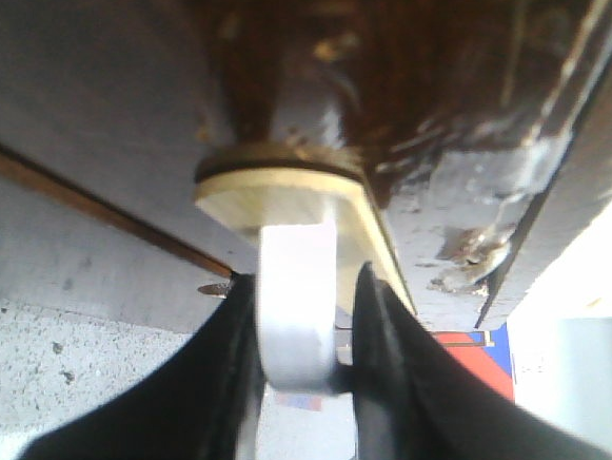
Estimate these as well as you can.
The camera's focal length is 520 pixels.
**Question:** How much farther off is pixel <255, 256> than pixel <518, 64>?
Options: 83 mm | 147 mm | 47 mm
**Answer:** 83 mm

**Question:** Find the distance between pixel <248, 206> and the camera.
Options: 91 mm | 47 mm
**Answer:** 91 mm

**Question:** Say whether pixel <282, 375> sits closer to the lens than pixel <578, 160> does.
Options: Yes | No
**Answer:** No

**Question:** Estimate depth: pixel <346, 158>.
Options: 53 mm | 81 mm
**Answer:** 81 mm

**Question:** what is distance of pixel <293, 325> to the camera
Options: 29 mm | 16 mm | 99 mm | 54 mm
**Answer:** 99 mm

